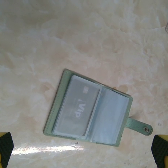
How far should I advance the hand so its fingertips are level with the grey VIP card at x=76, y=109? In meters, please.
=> 0.123 meters
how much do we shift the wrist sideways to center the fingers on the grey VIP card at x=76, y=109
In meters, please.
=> left by 0.009 meters
